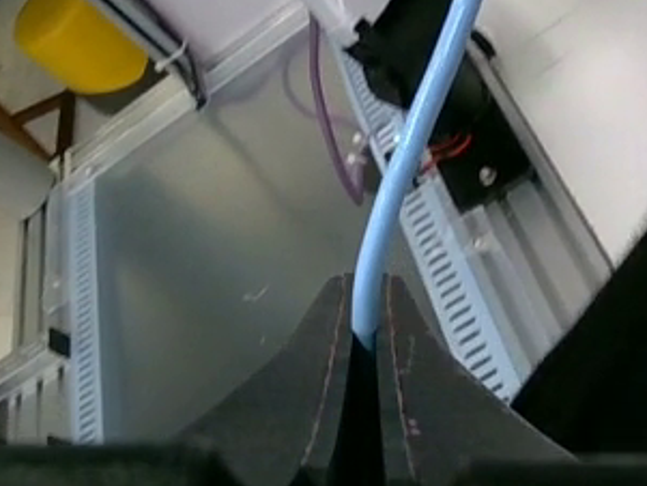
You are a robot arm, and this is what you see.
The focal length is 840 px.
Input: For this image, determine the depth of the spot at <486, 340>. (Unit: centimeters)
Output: About 60 centimeters.
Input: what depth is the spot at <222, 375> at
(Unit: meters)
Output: 0.74 meters from the camera.
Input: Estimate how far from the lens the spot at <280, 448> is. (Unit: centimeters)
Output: Close to 8 centimeters.
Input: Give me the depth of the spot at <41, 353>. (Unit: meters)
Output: It's 0.86 meters away.
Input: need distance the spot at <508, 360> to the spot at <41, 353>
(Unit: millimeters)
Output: Roughly 495 millimeters in a straight line.
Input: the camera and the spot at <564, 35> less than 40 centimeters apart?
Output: no
